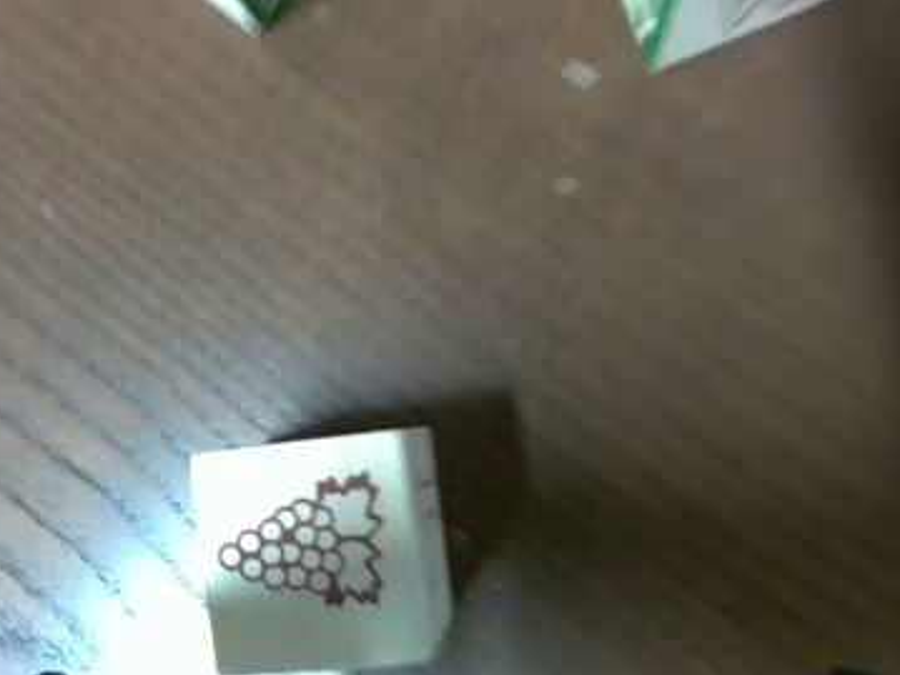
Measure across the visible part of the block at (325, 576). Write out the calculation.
Physical size ≈ 3.0 cm
Opposite edges: (310, 440), (336, 669)
Size in pixels = sqrt((336 - 310)^2 + (669 - 440)^2) = 230 px
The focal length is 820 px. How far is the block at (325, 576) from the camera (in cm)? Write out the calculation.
Distance from the camera = focal length * physical size / size in pixels = 820 * 3.0 / 230 = 10.7 cm
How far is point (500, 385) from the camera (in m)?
0.13
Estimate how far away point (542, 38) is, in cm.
13.1
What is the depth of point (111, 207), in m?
0.14
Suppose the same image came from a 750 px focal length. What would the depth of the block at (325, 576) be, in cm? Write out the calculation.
Distance from the camera = focal length * physical size / size in pixels = 750 * 3.0 / 230 = 9.8 cm
